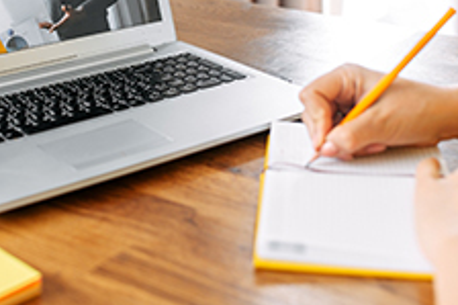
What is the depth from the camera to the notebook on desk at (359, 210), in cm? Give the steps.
Opposite edges: (264, 158), (442, 159)
Physical span parallel to the image plane: about 13.1 cm
Span in the image = sqrt((442 - 264)^2 + (159 - 158)^2) = 178 px
Focal length: about 800 px
Depth = focal length * physical span / span in the image = 800 * 13.1 / 178 = 58.9 cm
